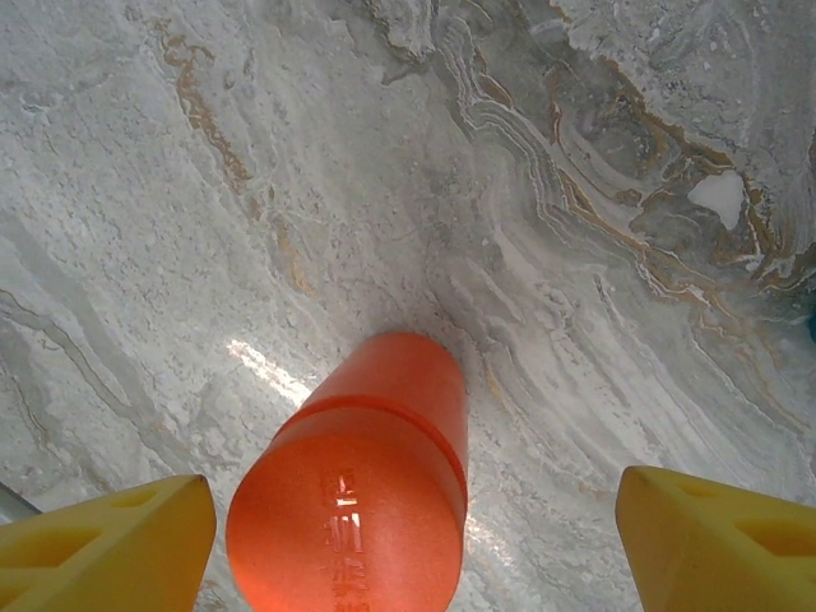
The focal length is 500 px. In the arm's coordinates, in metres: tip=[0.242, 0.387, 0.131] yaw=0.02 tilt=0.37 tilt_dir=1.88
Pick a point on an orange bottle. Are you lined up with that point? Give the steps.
Orange bottle: pixel (347, 517)
Going straight down, the gripper lands at: (418, 479)
Gap right in the picture ~ -0.014 m
Gap up in the picture ~ -0.008 m
Picture right, in the arm's axes = (cos(yaw), sin(yaw)) = (cos(0.02), sin(0.02)) = (1.000, 0.020)
Picture up, in the arm's axes = (-sin(yaw), cos(yaw)) = (-0.020, 1.000)
Move = gap right * picture right + gap up * picture up = -0.014 * (1.000, 0.020) + (-0.008) * (-0.020, 1.000) = (-0.014, -0.008) m
Goal = tip + move = (0.242, 0.387) + (-0.014, -0.008) = (0.228, 0.379) m
Length of the move = sqrt((-0.014)**2 + (-0.008)**2) = 0.016 m
Lined up (within 0.02 m)? 0.016 < 0.02, so yes
